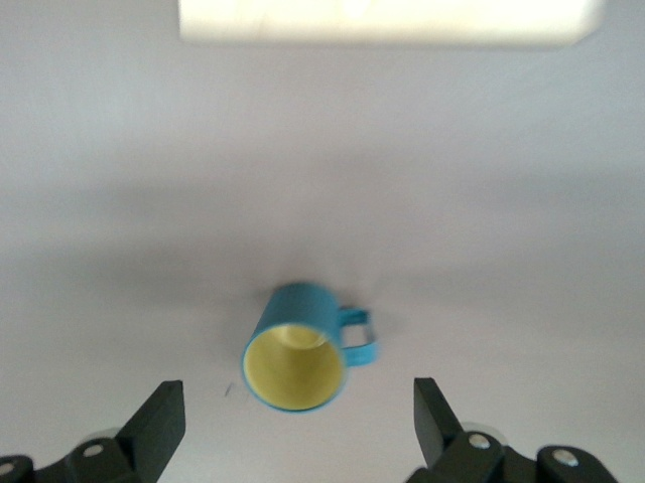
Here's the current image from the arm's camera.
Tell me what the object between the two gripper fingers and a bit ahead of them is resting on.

It is resting on a plain, pale grey surface.

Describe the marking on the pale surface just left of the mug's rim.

There is a small, dark, slanted smudge on the surface there.

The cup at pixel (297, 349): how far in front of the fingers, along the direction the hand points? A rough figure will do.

21 cm

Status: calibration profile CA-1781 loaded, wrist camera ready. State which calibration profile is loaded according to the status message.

The loaded calibration profile is CA-1781.

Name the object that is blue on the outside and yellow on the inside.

It is a mug with a handle, lying on its side.

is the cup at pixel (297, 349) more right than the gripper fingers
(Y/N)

N

